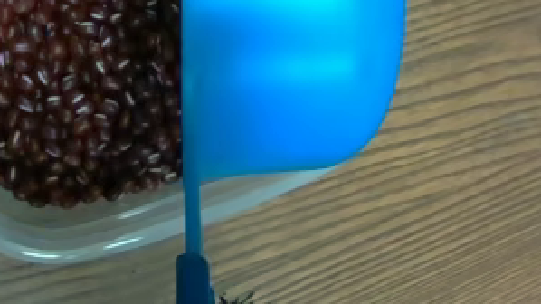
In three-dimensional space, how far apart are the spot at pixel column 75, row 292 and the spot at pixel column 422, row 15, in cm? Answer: ~22.1 centimeters
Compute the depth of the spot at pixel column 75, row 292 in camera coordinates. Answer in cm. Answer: Roughly 25.4 centimeters.
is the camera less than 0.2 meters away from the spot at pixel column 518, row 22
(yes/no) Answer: No
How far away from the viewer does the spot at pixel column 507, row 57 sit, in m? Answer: Around 0.339 meters.
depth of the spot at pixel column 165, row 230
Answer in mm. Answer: 194 millimeters.
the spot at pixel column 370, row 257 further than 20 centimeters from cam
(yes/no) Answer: Yes
